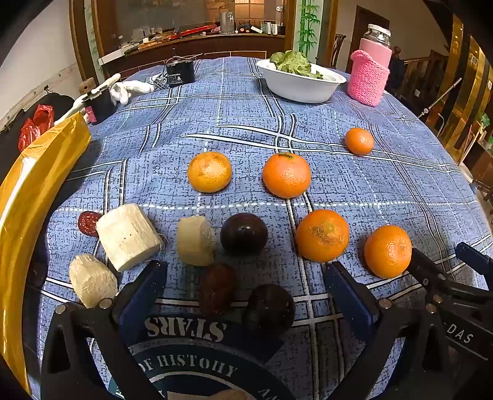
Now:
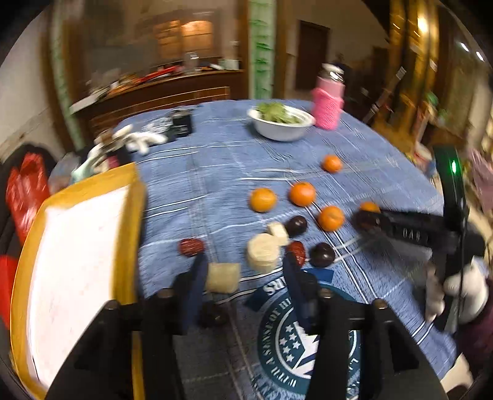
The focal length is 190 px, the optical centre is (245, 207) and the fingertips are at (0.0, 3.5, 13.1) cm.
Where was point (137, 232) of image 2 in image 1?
[53, 194]
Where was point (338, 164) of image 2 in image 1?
[368, 143]
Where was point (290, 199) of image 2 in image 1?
[263, 179]
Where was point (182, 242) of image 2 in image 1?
[86, 215]
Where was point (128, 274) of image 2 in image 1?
[20, 240]
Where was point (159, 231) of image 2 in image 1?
[72, 195]
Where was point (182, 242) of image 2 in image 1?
[86, 214]
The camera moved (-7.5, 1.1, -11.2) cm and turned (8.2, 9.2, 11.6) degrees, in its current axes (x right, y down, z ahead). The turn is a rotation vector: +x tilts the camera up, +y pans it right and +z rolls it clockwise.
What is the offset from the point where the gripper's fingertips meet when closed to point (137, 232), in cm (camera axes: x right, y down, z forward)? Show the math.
In image 1: (53, 194)
Lens distortion: too large to triangulate
Depth ≈ 18.2 cm
Right of the camera ≈ -11.8 cm
Down from the camera ≈ 2.8 cm
From the fingertips = (right, down, depth) - fingertips = (-11.8, 2.8, 18.2) - (0.0, 3.5, 13.1) = (-11.8, -0.7, 5.1) cm
Would closing now pinch that exact spot? no
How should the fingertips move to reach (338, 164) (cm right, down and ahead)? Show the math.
In image 1: (368, 143)
Lens distortion: too large to triangulate
Depth ≈ 30.4 cm
Right of the camera ≈ 16.5 cm
Down from the camera ≈ -7.7 cm
From the fingertips = (right, down, depth) - fingertips = (16.5, -7.7, 30.4) - (0.0, 3.5, 13.1) = (16.5, -11.2, 17.3) cm
Would closing now pinch that exact spot? no
